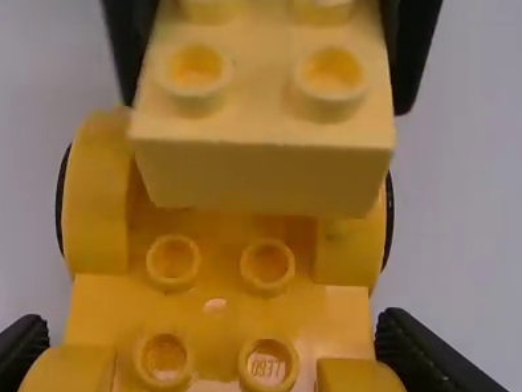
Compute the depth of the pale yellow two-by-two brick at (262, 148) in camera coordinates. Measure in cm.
I'd estimate 6.2 cm.
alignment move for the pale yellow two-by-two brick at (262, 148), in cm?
Correction is 0.6 cm to the right and 4.6 cm up.
